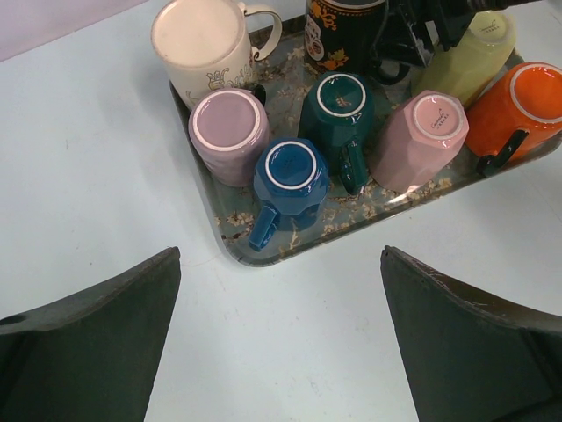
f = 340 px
How far is the lilac mug seen at x=229, y=125 from the end of the gripper fingers?
A: 13.3 cm
B: 24.0 cm
B
Measure the gap from the fingertips to the pink mug seen at x=424, y=134.
A: 12.1 cm
B: 23.2 cm
C: 85.7 cm
D: 44.6 cm
B
Sideways move to line up with the cream ceramic mug seen at x=204, y=47, please.
A: right: 7.9 cm
B: left: 7.9 cm
B
How far is the blue mug seen at x=291, y=179 laterally from where the fingertips are (centimetres)?
right: 1.0 cm
How far must I push the gripper forward so the fingertips line up with the cream ceramic mug seen at x=204, y=47?
A: 38.7 cm
B: 19.4 cm
C: 27.4 cm
C
